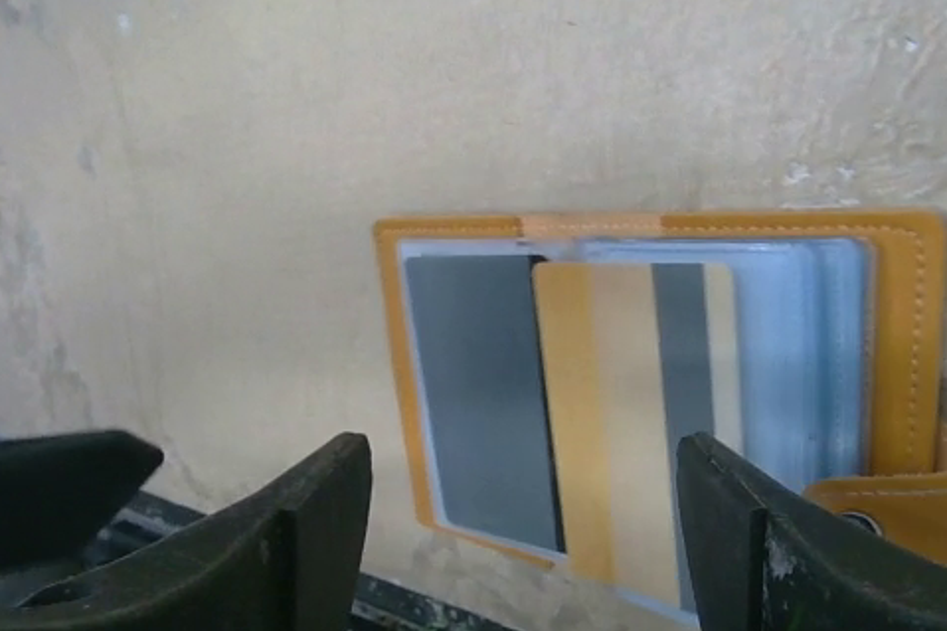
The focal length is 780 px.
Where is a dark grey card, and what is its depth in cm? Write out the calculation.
Position in the image: (477, 398)
Endpoints: (471, 255), (494, 537)
Apparent span = √((494 − 471)² + (537 − 255)²) = 283 px
Real span ≈ 8.6 cm
Distance from the camera = focal length × real span ÷ apparent span = 780 × 8.6 ÷ 283 = 23.7 cm
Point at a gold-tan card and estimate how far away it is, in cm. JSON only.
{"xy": [600, 428], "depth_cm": 19.3}
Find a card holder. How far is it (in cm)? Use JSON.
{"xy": [892, 307], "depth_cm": 14.7}
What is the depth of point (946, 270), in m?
0.14
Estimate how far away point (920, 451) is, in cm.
15.1
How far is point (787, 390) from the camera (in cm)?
15.7
